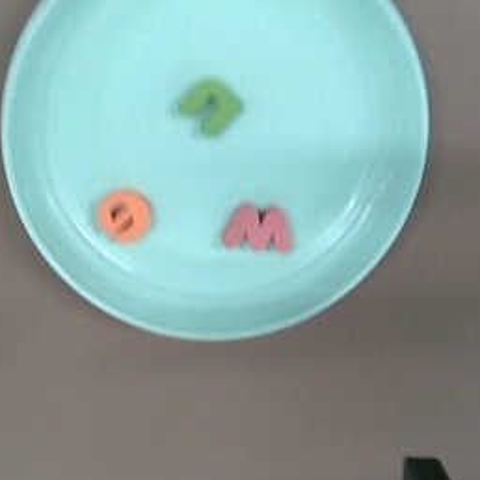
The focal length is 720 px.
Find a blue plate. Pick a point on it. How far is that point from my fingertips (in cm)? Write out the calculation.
Where the fingertips would meet: at (197, 473), depth ≈ 16.4 cm
Blue plate: at (242, 2), depth ≈ 33.3 cm
Ahead = object depth − fingertip depth = 33.3 − 16.4 = 16.9 cm
Right of the fingertips ≈ 1.0 cm
Down from the fingertips ≈ -15.6 cm
Distance = √(ahead² + right² + down²) = √(16.9² + 1.0² + (-15.6)²) = 23.0 cm
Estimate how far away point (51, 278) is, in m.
0.367
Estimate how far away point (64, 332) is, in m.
0.375
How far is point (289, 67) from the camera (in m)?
0.345
